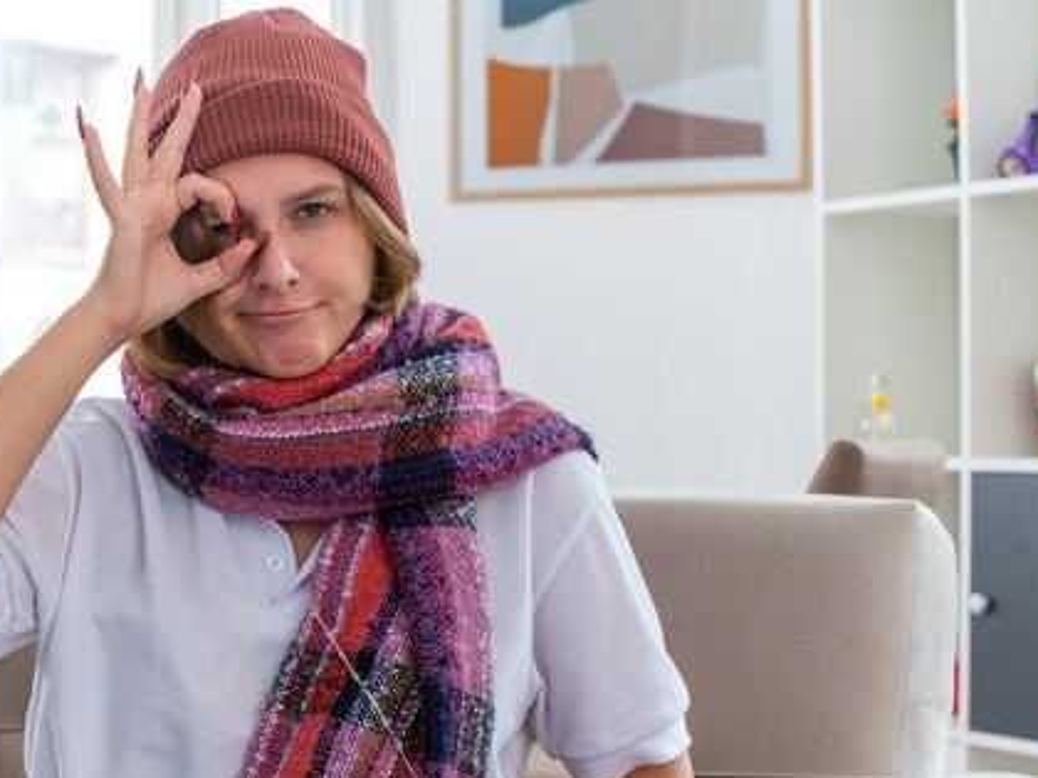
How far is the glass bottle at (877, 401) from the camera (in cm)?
385.7
